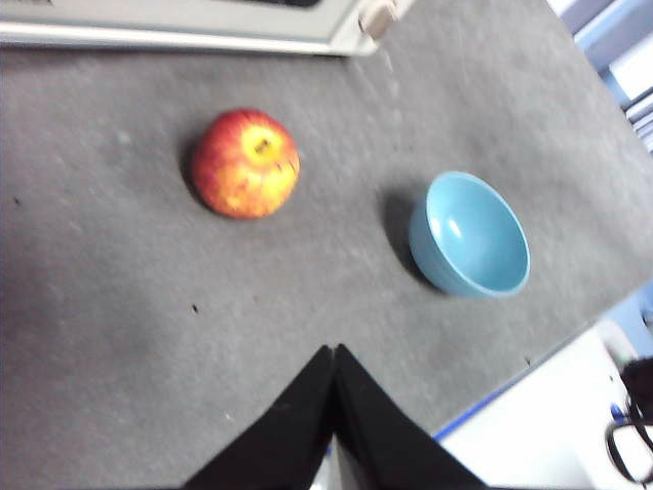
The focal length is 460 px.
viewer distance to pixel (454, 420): 38.2 cm
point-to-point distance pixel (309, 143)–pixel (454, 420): 27.3 cm
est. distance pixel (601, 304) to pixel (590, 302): 2.1 cm
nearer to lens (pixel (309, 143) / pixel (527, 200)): Pixel (309, 143)
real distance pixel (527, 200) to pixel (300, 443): 56.9 cm
